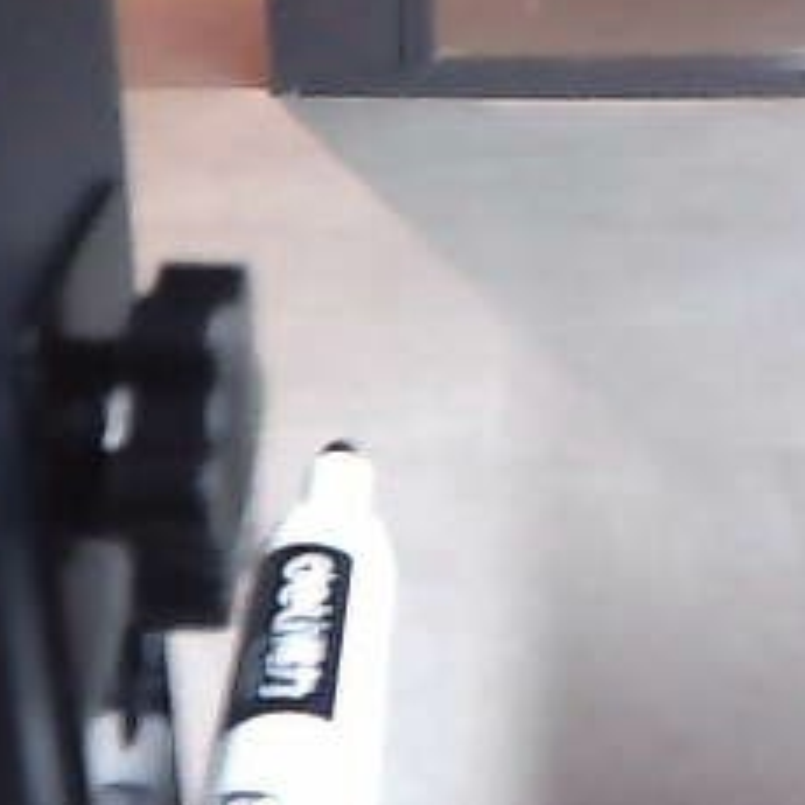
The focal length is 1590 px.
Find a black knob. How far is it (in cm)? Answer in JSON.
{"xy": [155, 404], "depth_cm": 9.5}
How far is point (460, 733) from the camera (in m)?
1.305
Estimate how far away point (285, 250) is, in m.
2.155
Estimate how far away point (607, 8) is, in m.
2.475
